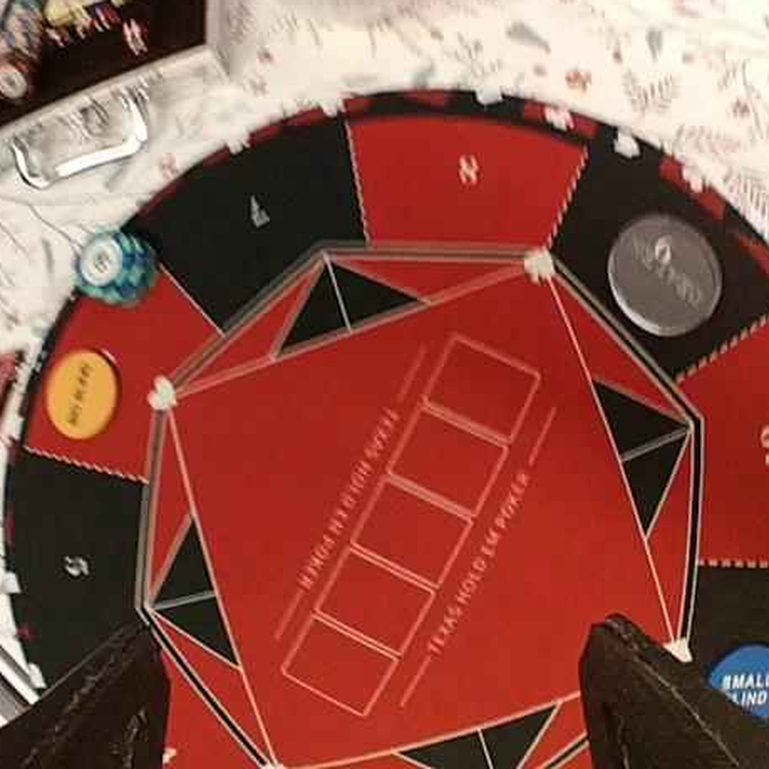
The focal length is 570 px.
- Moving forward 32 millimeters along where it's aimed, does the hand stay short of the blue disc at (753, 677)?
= Yes.
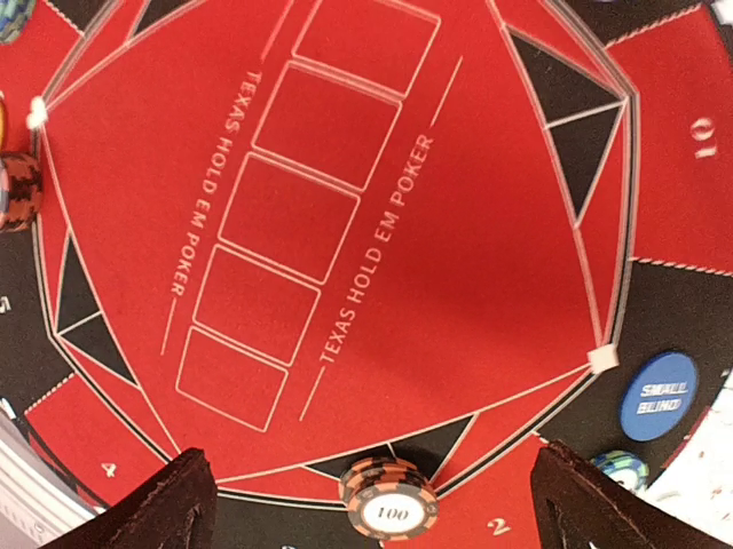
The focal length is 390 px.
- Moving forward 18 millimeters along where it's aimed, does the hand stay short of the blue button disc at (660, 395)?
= Yes.
